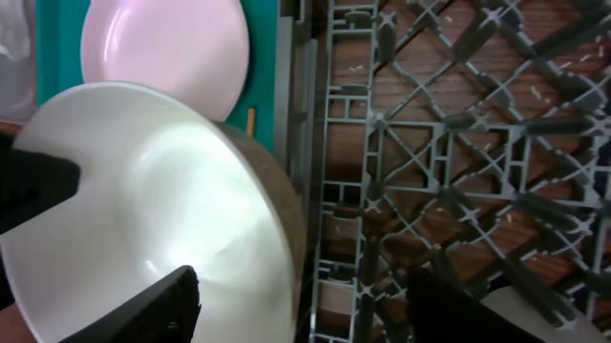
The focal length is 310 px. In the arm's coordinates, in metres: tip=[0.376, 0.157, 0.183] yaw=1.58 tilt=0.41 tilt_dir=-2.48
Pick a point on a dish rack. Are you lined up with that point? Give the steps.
Dish rack: at (465, 185)
Where the gripper would land: (356, 190)
Gap right in the image ≈ 0.084 m
Gap up in the image ≈ 0.008 m
Image right, in the arm's axes = (cos(yaw), sin(yaw)) = (cos(1.58), sin(1.58)) = (-0.009, 1.000)
Image up, in the arm's axes = (-sin(yaw), cos(yaw)) = (-1.000, -0.009)
Move = gap right * image right + gap up * image up = 0.084 * (-0.009, 1.000) + 0.008 * (-1.000, -0.009) = (-0.009, 0.084) m
New position = tip + move = (0.376, 0.157) + (-0.009, 0.084) = (0.367, 0.241) m
Distance to move = sqrt((-0.009)^2 + 0.084^2) = 0.084 m
Lined up (within 0.02 m)? 0.084 >= 0.02, so no
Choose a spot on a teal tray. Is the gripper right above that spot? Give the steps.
Teal tray: at (60, 13)
Where the gripper would land: (356, 190)
Gap right in the image ≈ -0.326 m
Gap up in the image ≈ 0.180 m
Image right, in the arm's axes = (cos(yaw), sin(yaw)) = (cos(1.58), sin(1.58)) = (-0.009, 1.000)
Image up, in the arm's axes = (-sin(yaw), cos(yaw)) = (-1.000, -0.009)
Move = gap right * image right + gap up * image up = -0.326 * (-0.009, 1.000) + 0.180 * (-1.000, -0.009) = (-0.177, -0.328) m
New position = tip + move = (0.376, 0.157) + (-0.177, -0.328) = (0.199, -0.171) m
Distance to move = sqrt((-0.177)^2 + (-0.328)^2) = 0.373 m
Lined up (within 0.02 m)? 0.373 >= 0.02, so no
